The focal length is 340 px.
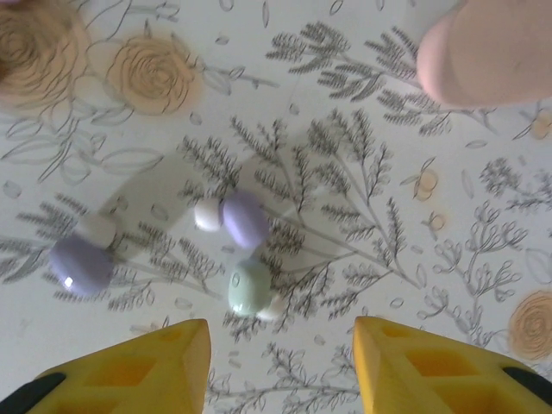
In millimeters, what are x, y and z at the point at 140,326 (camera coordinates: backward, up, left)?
(-128, -46, 53)

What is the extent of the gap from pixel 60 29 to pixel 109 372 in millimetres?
108

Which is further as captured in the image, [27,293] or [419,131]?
[419,131]

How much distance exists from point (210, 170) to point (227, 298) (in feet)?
0.169

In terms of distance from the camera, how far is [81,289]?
4.32 inches

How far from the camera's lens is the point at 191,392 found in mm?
76

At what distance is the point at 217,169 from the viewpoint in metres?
0.128

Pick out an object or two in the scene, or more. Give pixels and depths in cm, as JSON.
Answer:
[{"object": "lilac earbud", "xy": [245, 217], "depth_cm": 11.9}, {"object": "mint earbud", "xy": [250, 287], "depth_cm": 13.1}, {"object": "pink oval case", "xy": [487, 52], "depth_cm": 11.9}]

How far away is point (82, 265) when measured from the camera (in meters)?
0.108

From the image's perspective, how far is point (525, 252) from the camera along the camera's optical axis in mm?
170

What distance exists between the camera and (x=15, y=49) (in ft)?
0.353

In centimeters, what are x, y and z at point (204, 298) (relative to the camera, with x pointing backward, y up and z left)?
(-13.3, -3.6, 2.9)

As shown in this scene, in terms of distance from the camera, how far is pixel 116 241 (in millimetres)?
123

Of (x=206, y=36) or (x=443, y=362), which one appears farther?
(x=206, y=36)

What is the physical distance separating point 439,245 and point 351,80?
0.085m

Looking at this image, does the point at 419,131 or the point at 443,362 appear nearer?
the point at 443,362

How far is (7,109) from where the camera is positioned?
0.357 ft

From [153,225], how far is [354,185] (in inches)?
3.24
